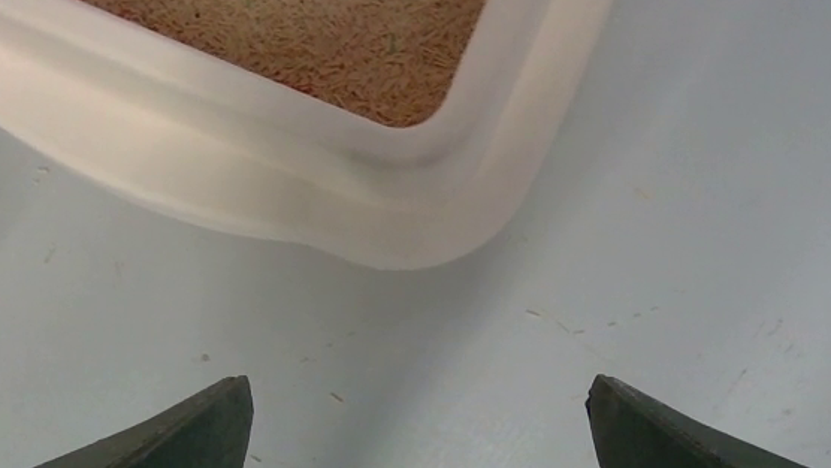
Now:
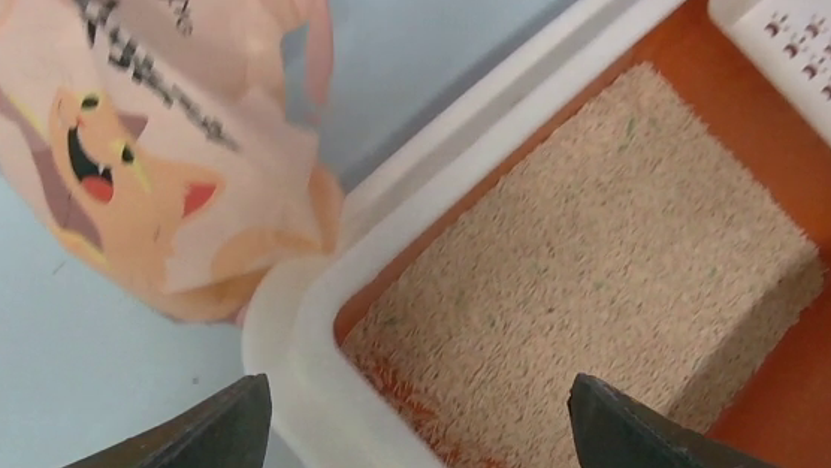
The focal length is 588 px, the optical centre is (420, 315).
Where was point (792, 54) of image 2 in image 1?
out of view
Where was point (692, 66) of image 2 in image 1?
out of view
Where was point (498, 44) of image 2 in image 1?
out of view
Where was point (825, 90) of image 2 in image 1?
out of view
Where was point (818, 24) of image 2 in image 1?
out of view
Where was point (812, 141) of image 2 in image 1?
out of view
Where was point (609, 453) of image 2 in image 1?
on the gripper
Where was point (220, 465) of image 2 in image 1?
on the gripper
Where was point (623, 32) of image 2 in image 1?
out of view
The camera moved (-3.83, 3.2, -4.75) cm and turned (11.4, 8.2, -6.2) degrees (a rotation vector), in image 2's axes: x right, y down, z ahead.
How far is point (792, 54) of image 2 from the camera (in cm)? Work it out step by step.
Same point in image 1: out of view, so can't triangulate
Depth: about 32.7 cm
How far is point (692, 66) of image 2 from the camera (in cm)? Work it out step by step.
Same point in image 1: out of view, so can't triangulate
Depth: about 38.7 cm
